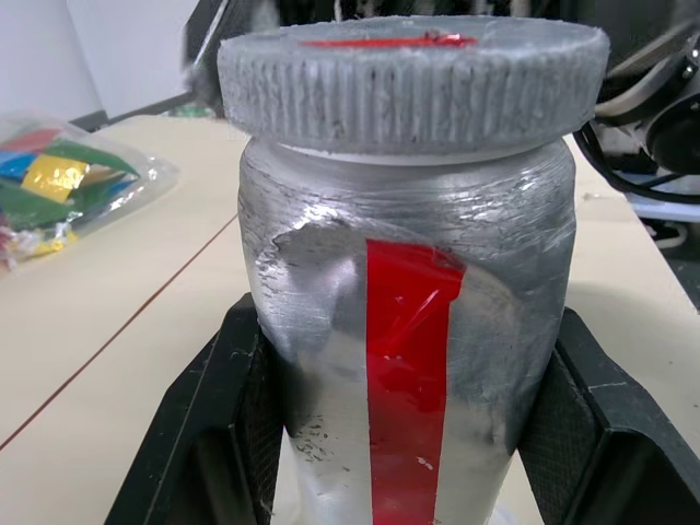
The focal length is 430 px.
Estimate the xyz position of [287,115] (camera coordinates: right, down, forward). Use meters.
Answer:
(-0.007, -0.018, 0.052)

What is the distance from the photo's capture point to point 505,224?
5.5cm

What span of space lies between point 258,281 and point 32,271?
1.120 feet

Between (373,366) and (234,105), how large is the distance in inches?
1.58

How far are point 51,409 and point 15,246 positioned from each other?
0.550 feet

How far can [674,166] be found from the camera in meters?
0.24

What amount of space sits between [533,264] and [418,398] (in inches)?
0.97

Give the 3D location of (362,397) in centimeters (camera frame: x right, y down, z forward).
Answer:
(0.2, 2.0, 6.4)

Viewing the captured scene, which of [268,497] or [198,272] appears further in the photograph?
[198,272]

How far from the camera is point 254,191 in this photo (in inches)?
2.43

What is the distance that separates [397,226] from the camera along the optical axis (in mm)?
54

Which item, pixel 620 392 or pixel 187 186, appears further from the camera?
pixel 187 186

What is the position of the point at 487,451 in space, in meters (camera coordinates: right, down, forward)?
(0.023, 0.031, 0.070)

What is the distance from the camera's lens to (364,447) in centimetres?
7.0

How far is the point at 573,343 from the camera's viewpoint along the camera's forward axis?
0.07 metres

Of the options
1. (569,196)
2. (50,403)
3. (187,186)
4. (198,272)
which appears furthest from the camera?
(187,186)

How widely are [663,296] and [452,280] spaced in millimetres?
296

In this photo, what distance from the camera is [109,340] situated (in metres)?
0.26

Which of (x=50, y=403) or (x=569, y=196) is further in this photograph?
(x=50, y=403)

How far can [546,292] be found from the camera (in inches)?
2.36

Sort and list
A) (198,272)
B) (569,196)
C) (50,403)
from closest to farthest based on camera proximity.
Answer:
(569,196) → (50,403) → (198,272)

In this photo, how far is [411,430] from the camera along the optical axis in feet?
0.21
